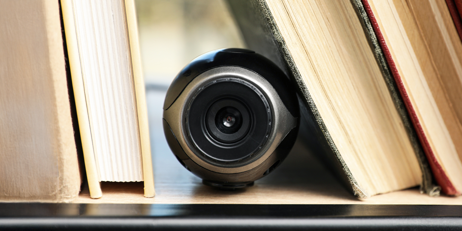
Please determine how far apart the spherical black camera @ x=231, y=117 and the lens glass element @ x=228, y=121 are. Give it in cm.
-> 0.2 cm
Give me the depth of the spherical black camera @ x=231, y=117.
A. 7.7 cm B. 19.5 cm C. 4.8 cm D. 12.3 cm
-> D
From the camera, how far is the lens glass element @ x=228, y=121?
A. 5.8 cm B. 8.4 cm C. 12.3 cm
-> C
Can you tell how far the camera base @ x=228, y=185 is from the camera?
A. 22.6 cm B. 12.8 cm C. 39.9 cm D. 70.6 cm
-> B
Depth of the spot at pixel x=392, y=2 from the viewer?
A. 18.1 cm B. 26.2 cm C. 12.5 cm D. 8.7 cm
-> C
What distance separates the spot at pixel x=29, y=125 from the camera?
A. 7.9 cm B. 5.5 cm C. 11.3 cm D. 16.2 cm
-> C
